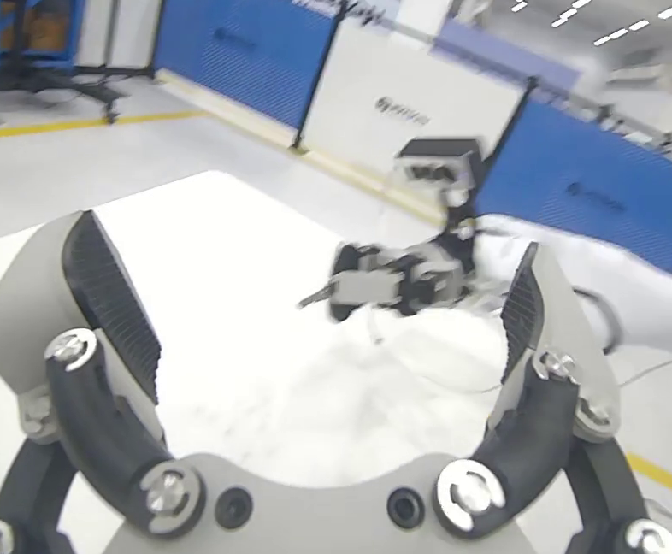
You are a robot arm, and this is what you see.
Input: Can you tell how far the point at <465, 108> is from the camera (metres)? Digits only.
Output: 2.865
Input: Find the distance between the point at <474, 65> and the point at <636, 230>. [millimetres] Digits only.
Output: 1712
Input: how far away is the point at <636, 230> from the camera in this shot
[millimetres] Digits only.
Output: 2934
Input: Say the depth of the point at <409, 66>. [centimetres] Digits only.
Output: 283.7
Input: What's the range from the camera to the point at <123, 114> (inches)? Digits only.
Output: 100.8
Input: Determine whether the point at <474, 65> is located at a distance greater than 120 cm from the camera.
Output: yes
